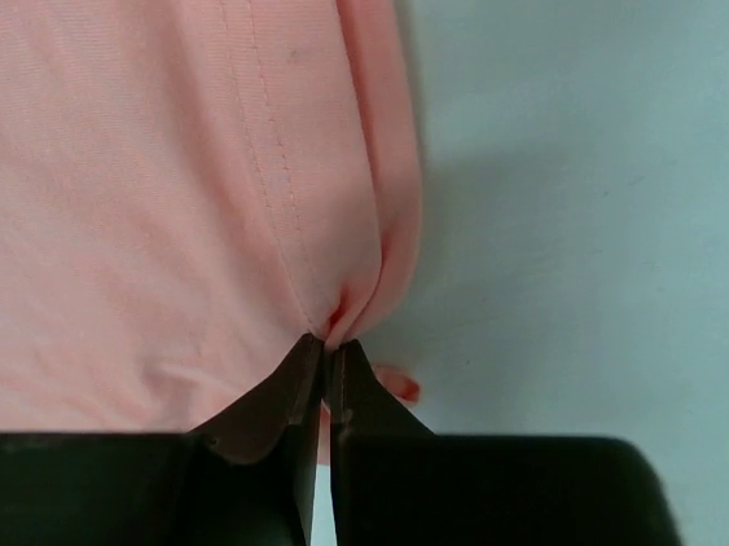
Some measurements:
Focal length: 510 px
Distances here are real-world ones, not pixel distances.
Query: Quick check: how far is pixel [724, 322] from pixel [609, 289]?
Result: 0.03 m
Query: is pixel [724, 322] more distant from the lens than pixel [8, 95]
Result: yes
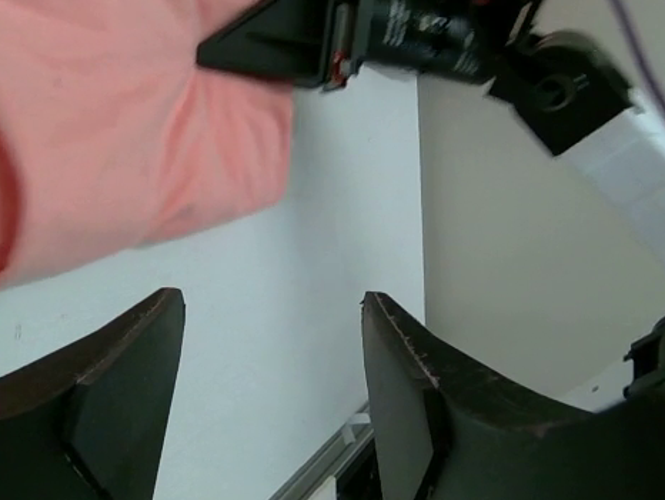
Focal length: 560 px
Query: Quick check: how far is pixel [445, 270] from pixel [133, 462]?
Result: 0.78 m
Query: is pixel [72, 55] more distant from the lens than pixel [401, 120]
Result: no
